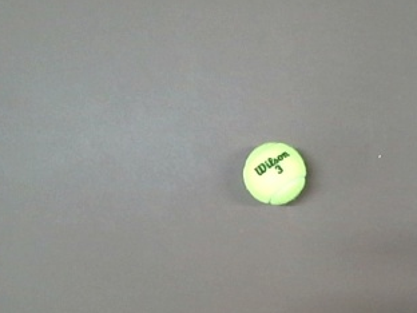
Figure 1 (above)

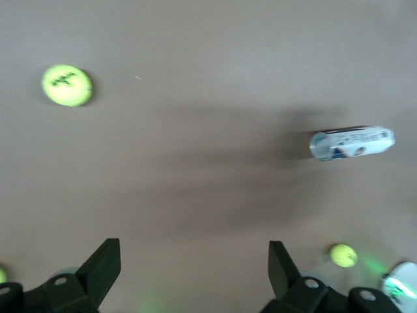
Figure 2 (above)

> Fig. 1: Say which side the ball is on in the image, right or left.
Right
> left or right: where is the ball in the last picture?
Left
